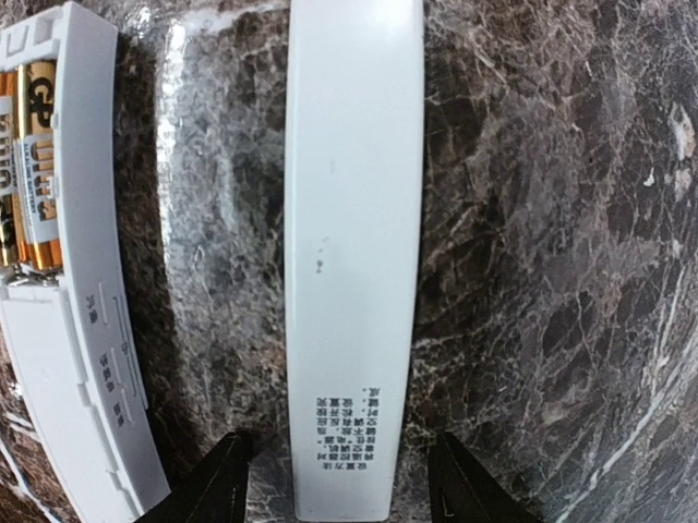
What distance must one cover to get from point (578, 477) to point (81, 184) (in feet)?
0.569

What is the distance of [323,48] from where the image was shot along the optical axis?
0.219 ft

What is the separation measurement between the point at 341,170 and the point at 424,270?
3.0 cm

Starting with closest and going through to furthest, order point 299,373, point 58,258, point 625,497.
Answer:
point 58,258 → point 299,373 → point 625,497

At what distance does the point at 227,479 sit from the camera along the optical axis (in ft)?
0.246

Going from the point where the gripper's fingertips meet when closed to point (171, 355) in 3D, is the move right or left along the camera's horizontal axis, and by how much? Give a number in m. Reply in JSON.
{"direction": "left", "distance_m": 0.044}

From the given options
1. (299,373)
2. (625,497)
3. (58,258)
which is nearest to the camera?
(58,258)

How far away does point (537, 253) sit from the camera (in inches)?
3.24

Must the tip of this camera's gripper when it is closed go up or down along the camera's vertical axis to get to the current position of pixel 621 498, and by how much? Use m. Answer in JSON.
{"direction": "down", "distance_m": 0.050}

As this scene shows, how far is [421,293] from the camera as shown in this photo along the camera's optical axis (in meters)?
0.084

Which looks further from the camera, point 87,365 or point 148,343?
point 148,343

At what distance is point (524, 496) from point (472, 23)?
144 millimetres

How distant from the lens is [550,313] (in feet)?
0.282

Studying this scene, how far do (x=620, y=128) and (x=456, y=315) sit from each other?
6.7 cm

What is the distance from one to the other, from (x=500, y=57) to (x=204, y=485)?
115 mm

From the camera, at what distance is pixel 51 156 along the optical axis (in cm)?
5.8

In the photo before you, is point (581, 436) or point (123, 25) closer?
point (123, 25)

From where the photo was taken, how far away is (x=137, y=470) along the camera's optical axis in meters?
0.078

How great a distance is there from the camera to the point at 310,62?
67mm

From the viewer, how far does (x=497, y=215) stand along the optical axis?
8.0 cm

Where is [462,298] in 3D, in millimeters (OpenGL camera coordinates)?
(29, -8, -85)

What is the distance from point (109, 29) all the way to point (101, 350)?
0.074m

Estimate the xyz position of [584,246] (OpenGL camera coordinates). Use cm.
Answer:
(6.3, 0.4, -8.2)

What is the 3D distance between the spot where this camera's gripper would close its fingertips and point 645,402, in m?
0.107

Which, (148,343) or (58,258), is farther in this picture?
(148,343)

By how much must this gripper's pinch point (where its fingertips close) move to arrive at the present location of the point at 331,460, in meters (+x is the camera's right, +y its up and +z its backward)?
(-0.002, 0.000, 0.004)

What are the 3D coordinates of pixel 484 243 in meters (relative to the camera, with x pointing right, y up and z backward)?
(0.034, 0.004, -0.082)
